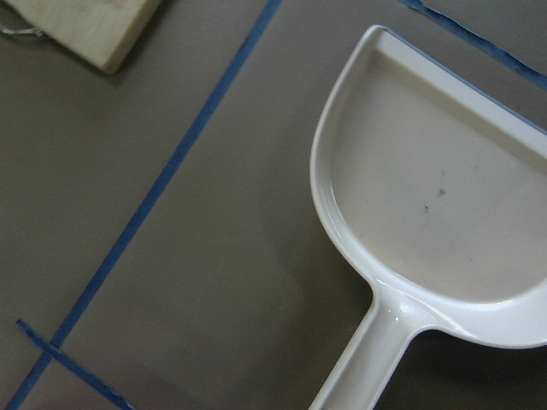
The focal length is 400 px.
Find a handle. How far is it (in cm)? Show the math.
Pixel: (354, 386)
Opposite edges: (346, 348), (390, 375)
Size in pixels = sqrt((390 - 346)^2 + (375 - 348)^2) = 52 px
Actual size: about 3.1 cm
Distance from the camera = focal length * actual size / size in pixels = 400 * 3.1 / 52 = 23.8 cm
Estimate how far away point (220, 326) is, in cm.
31.7
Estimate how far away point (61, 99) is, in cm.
33.2
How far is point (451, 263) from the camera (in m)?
0.30
